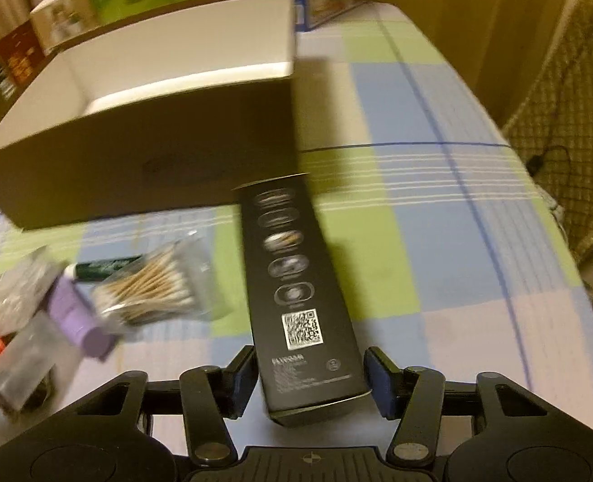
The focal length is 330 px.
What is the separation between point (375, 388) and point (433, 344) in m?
0.122

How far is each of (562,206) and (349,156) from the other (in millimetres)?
626

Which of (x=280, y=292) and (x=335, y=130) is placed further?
(x=335, y=130)

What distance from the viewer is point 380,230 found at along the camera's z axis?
262 millimetres

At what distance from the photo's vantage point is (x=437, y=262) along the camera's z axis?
0.794 feet

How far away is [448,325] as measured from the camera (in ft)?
0.699

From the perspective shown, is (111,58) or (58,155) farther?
(111,58)

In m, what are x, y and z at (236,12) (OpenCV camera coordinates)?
(-0.076, -0.283, 0.341)

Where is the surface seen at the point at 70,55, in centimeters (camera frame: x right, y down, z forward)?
(-32.6, -27.4, 34.9)

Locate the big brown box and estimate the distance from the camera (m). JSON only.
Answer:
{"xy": [139, 177], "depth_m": 0.251}

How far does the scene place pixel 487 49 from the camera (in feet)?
2.133

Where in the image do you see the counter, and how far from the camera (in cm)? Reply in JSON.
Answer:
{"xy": [448, 277], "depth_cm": 23.4}

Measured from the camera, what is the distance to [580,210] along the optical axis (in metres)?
0.546

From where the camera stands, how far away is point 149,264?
9.53 inches

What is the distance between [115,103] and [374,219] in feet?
1.311

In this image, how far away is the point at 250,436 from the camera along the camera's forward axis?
0.599 feet

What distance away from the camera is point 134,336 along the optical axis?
0.227m

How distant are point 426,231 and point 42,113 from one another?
0.478 meters

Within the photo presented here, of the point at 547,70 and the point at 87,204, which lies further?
the point at 547,70

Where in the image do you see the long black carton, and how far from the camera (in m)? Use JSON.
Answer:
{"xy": [295, 285], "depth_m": 0.130}
